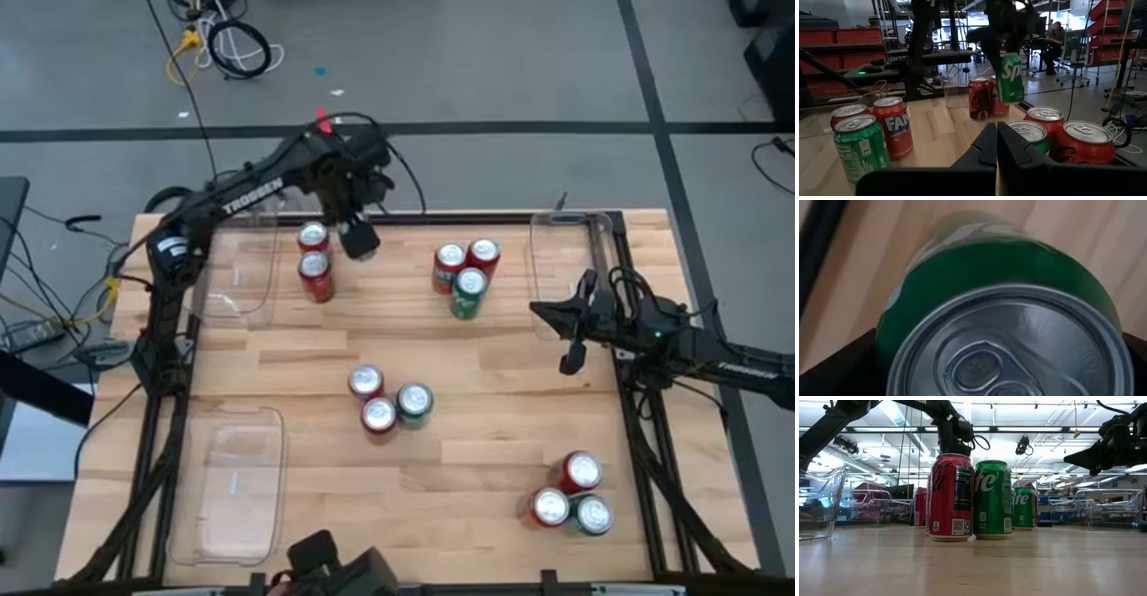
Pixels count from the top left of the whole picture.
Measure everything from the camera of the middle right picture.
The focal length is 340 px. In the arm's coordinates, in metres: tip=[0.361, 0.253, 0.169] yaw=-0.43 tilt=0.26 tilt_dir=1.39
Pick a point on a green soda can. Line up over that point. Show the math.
Green soda can: pixel (1008, 368)
Going straight down, the gripper lands at: (984, 344)
Offset right in the picture ≈ 0.005 m
Offset up in the picture ≈ 0.003 m
Picture right, in the arm's axes = (cos(yaw), sin(yaw)) = (cos(-0.43), sin(-0.43)) = (0.909, -0.417)
Picture up, in the arm's axes = (-sin(yaw), cos(yaw)) = (0.417, 0.909)
Move = offset right · picture right + offset up · picture up = 0.005 · (0.909, -0.417) + 0.003 · (0.417, 0.909) = (0.006, 0.001) m
New position = tip + move = (0.361, 0.253) + (0.006, 0.001) = (0.367, 0.254) m
Length of the move = √(0.006² + 0.001²) = 0.006 m
Lined up already (within 0.02 m)? 0.006 < 0.02, so yes
